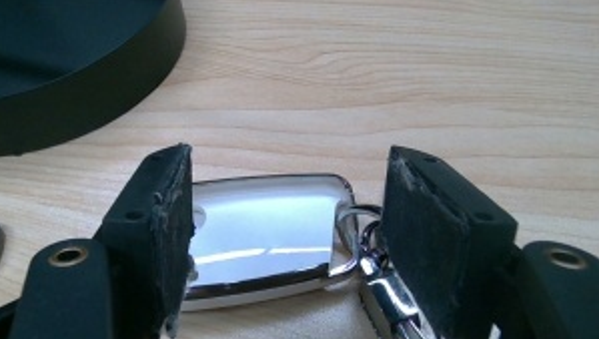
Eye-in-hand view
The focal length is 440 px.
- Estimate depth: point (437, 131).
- 18.0 centimeters.
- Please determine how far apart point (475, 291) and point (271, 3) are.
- 20.4 centimeters.
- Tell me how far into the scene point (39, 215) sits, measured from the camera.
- 15.2 centimeters.
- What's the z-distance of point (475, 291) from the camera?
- 7.8 centimeters.
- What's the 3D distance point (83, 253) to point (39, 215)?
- 10.6 centimeters.
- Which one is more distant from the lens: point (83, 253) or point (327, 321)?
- Point (327, 321).
